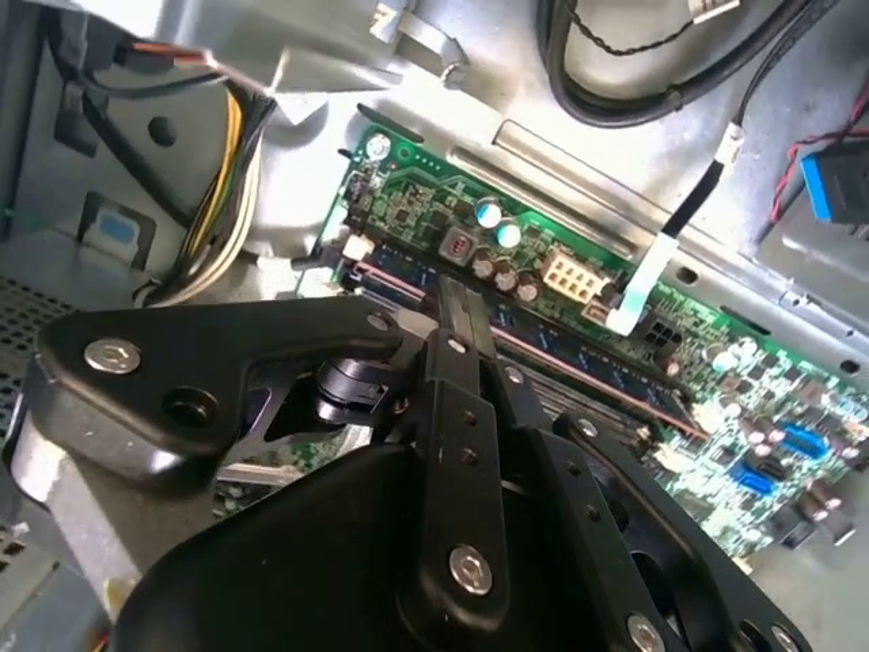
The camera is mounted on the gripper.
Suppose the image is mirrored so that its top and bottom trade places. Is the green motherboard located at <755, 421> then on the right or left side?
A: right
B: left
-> A
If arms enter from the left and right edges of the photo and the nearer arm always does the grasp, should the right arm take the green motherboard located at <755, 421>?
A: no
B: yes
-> B
